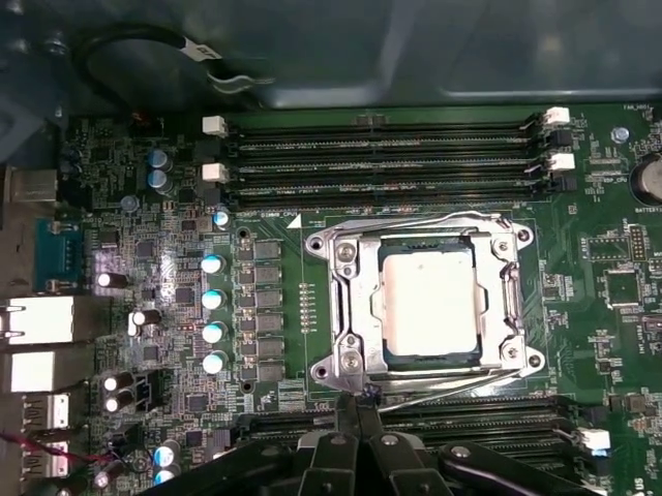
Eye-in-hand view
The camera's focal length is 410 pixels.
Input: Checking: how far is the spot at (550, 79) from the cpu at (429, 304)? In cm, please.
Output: 11 cm.
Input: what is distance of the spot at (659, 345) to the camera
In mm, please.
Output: 185 mm.
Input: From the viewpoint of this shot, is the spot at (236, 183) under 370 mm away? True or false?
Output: True.
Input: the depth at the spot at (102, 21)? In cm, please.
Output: 13 cm.
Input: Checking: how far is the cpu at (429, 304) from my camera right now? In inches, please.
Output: 7 in.
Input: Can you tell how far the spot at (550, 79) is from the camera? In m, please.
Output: 0.18 m.
